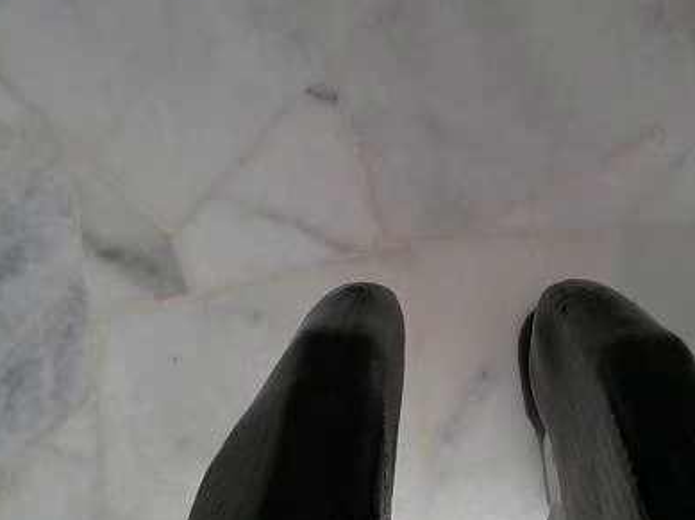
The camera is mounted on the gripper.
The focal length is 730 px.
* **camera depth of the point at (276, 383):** 7.5 centimeters
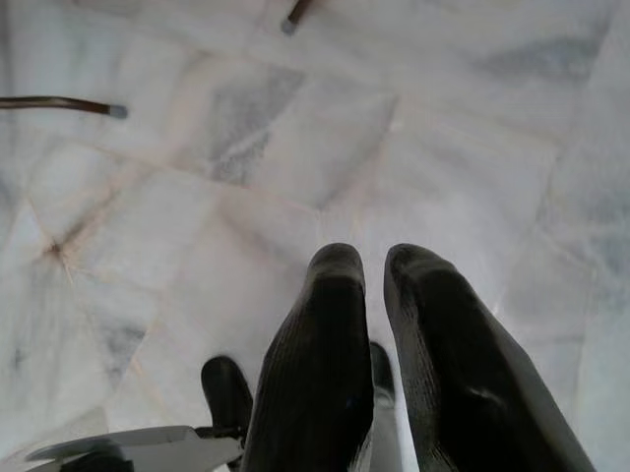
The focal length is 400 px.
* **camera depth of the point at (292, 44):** 75.6 centimeters
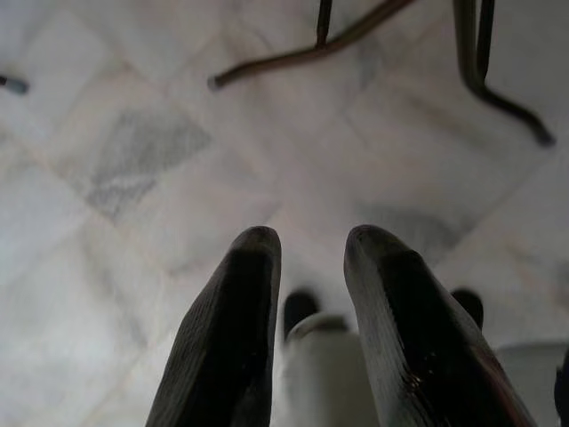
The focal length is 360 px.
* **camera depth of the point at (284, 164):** 65.6 centimeters
